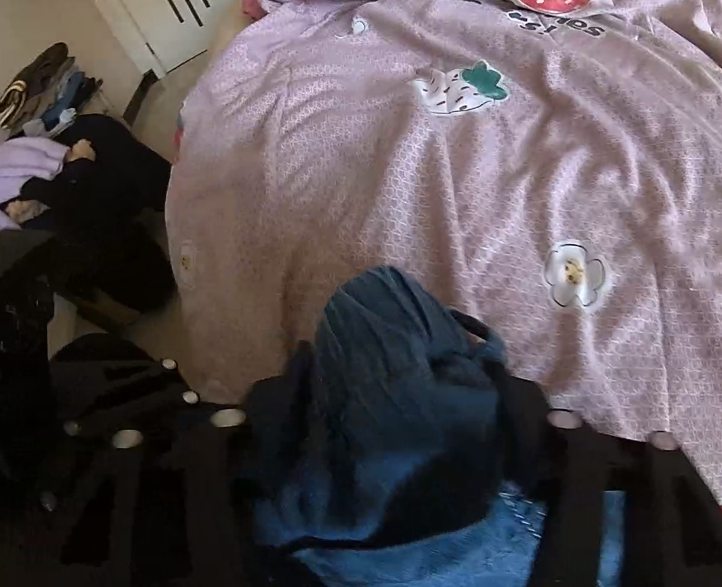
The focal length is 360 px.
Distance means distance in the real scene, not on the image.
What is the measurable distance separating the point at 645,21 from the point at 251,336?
0.394 m

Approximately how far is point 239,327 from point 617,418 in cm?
17.1

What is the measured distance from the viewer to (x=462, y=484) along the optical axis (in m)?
0.072

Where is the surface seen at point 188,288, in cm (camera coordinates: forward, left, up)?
(21.2, 11.1, 0.1)

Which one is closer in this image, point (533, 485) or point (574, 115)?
point (533, 485)

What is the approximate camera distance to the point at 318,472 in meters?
0.081

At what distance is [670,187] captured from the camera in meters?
0.127

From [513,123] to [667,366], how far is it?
152 millimetres

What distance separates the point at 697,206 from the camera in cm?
11.6

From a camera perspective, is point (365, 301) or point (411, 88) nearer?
point (365, 301)

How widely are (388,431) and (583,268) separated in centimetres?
11.2

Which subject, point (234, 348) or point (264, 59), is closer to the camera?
point (234, 348)

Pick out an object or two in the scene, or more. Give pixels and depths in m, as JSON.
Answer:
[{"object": "pants", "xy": [392, 374], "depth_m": 0.080}, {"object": "lilac strawberry-print duvet", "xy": [568, 153], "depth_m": 0.156}]

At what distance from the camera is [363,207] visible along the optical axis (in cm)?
16.3

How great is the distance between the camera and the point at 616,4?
18.1 cm

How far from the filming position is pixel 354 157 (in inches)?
7.21

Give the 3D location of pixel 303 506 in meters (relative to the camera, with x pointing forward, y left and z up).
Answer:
(0.081, 0.016, -0.055)

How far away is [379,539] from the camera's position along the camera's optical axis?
0.075 meters
